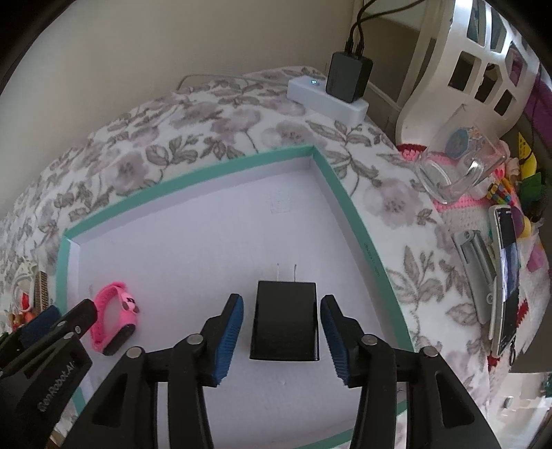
Prompt: If you stretched a string from the spot at pixel column 251, row 313 straight to the spot at pixel column 324, row 285, how long would it be? Use a full sentence.
Response: The 3D distance between the spot at pixel column 251, row 313 and the spot at pixel column 324, row 285 comes to 2.4 inches.

Prompt: Am I right that the spot at pixel column 201, row 198 is closer to the camera than the spot at pixel column 251, row 313, or not? True or false?
Response: False.

Prompt: What depth would a depth sensor at the camera report for the spot at pixel column 180, row 278? Use a full sentence.
Response: Looking through the camera, the spot at pixel column 180, row 278 is about 6.3 inches away.

Prompt: Can you tell how far the spot at pixel column 324, row 285 is from the camera? Use a full sentence.
Response: Judging by eye, the spot at pixel column 324, row 285 is 6.3 inches from the camera.

Prompt: Where along the depth axis is the spot at pixel column 323, row 159, counting from the camera? Use a full sentence.
Response: Relative to the camera, the spot at pixel column 323, row 159 sits at a depth of 6.9 inches.

Prompt: Measure the spot at pixel column 201, row 198 to the spot at pixel column 446, row 310, straight line. Use a full sentence.
Response: The real-world distance between the spot at pixel column 201, row 198 and the spot at pixel column 446, row 310 is approximately 10.3 inches.

Prompt: From this vantage point, how far off is the spot at pixel column 446, row 310? Use a full sentence.
Response: Along the camera's viewing axis, the spot at pixel column 446, row 310 is 6.0 inches out.

